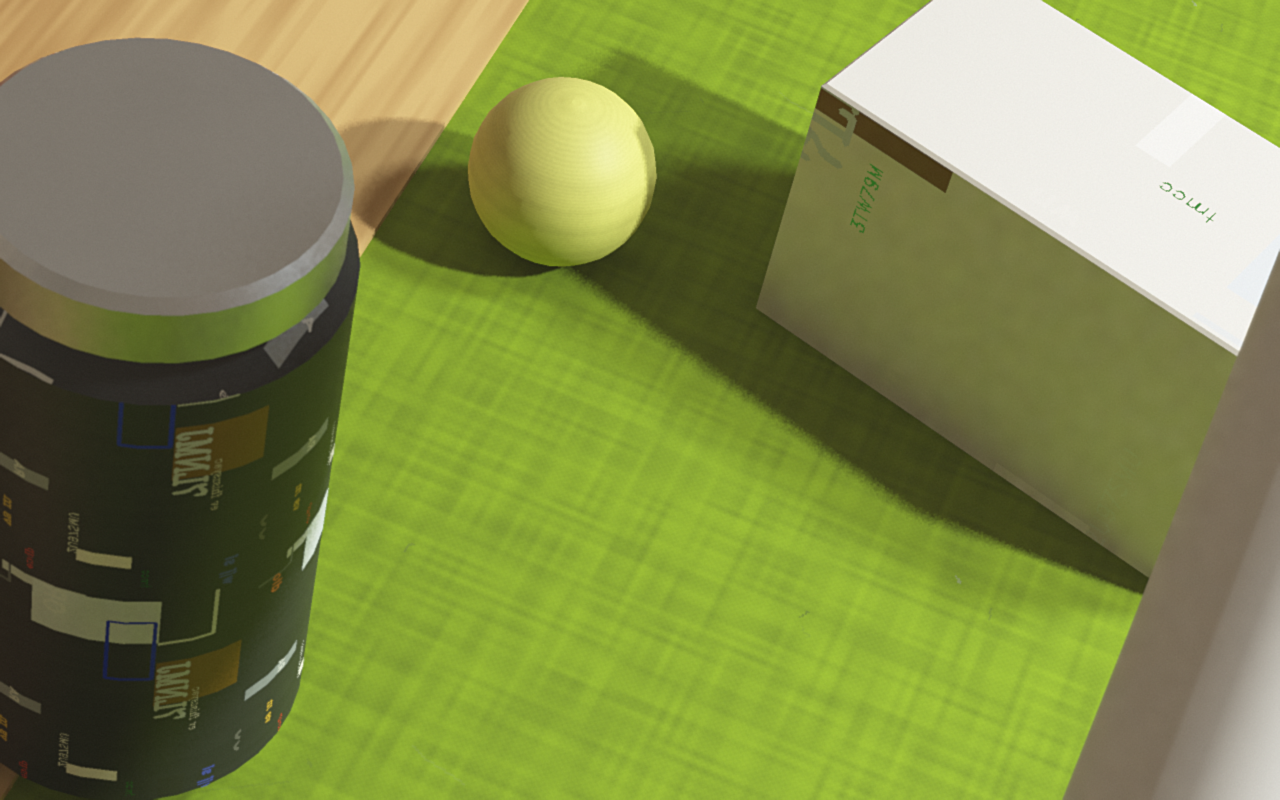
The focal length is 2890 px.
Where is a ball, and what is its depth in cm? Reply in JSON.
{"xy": [562, 171], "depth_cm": 63.6}
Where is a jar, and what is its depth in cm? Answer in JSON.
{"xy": [163, 408], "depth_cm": 46.0}
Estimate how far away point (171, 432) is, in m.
0.465
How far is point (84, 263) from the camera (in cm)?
45.0
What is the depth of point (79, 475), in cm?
47.3
